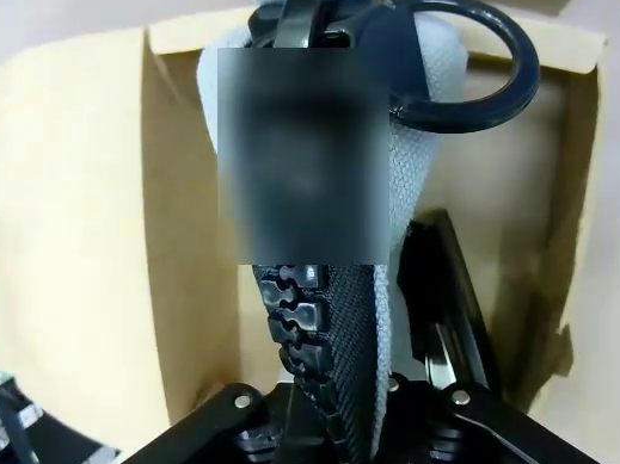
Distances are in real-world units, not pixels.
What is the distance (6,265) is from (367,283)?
0.281 metres

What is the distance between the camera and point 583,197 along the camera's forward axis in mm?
135

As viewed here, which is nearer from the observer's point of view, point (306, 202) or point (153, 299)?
point (306, 202)

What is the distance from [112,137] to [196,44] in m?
0.062

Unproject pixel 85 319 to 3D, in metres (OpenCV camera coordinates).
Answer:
(-0.129, 0.050, 0.224)

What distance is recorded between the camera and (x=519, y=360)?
0.716 feet

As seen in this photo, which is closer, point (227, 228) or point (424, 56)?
point (424, 56)

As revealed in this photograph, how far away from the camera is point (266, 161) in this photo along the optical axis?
0.078 meters

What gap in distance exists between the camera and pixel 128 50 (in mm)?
173

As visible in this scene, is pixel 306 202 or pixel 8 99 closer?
pixel 306 202

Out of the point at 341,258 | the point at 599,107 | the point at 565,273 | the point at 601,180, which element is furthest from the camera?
the point at 601,180

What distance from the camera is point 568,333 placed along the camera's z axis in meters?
0.150

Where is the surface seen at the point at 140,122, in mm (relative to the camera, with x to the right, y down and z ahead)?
(-76, -49, 181)

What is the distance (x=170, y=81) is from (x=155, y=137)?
0.027m

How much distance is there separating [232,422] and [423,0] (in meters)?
0.112

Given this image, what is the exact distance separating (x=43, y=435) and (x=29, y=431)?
8.6 centimetres

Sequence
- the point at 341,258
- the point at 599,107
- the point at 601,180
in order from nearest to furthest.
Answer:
1. the point at 341,258
2. the point at 599,107
3. the point at 601,180

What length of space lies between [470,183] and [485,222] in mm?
23

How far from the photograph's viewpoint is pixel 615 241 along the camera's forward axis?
19.7 centimetres

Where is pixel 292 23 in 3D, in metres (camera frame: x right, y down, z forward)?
(-0.004, -0.042, 0.081)

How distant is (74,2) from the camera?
0.284 m

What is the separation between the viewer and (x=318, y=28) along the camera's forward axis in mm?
82

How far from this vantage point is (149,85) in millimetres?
181
